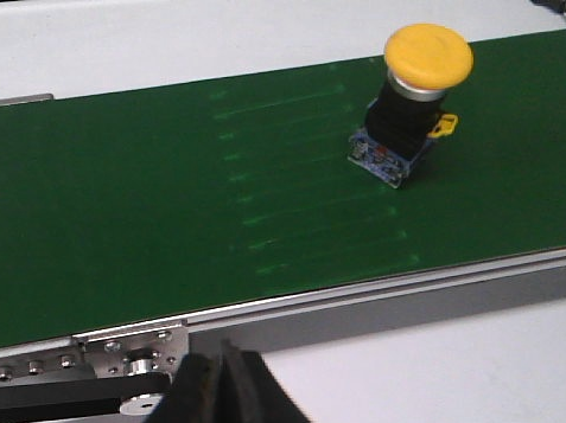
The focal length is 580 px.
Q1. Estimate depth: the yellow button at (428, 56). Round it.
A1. approx. 26 centimetres

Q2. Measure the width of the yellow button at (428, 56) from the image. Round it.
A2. approx. 4 centimetres

